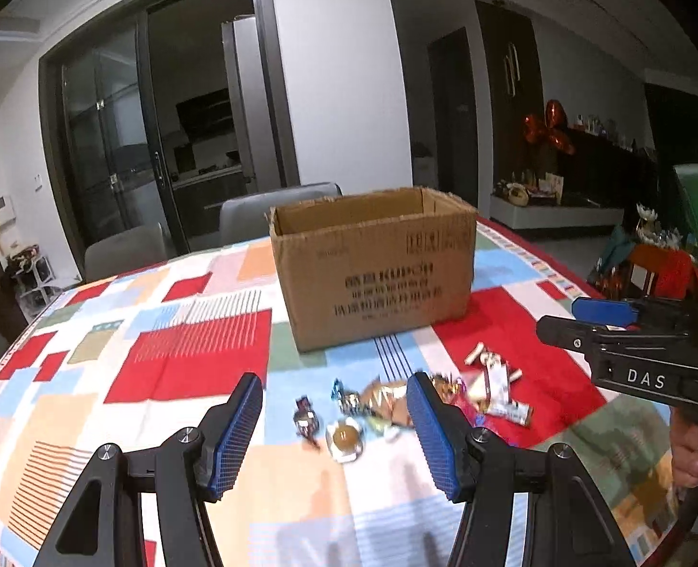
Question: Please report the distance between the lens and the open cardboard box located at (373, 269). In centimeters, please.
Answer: Roughly 31.6 centimeters from the viewpoint.

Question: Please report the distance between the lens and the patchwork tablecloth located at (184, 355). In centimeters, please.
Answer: Roughly 37.0 centimeters from the viewpoint.

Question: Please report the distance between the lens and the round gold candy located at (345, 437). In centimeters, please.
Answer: Roughly 23.6 centimeters from the viewpoint.

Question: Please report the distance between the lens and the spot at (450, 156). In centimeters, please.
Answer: Roughly 311.4 centimeters from the viewpoint.

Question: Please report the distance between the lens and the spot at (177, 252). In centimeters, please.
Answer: Roughly 156.3 centimeters from the viewpoint.

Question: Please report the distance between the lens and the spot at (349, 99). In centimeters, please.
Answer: Roughly 127.0 centimeters from the viewpoint.

